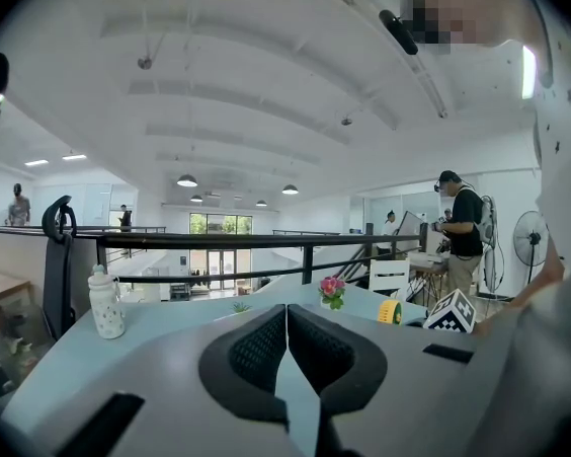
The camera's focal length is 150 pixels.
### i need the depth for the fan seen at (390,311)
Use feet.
1 foot.

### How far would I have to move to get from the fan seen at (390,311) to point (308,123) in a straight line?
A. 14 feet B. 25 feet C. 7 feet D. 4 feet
A. 14 feet

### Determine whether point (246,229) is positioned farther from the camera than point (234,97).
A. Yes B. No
A. Yes

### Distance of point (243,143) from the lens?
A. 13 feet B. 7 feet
A. 13 feet

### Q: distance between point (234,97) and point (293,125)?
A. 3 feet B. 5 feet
B. 5 feet

